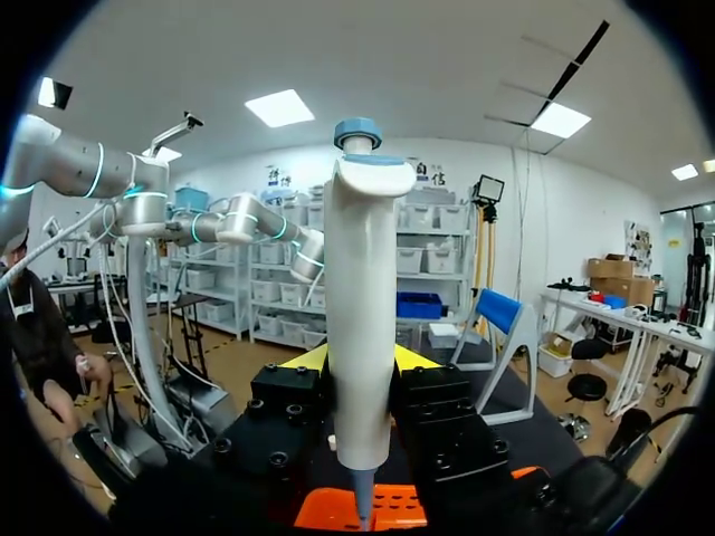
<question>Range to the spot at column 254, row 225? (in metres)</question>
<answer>approx. 0.77m</answer>
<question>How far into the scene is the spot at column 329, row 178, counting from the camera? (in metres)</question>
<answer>approx. 2.86m</answer>
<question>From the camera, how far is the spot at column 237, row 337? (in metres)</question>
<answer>approx. 2.55m</answer>
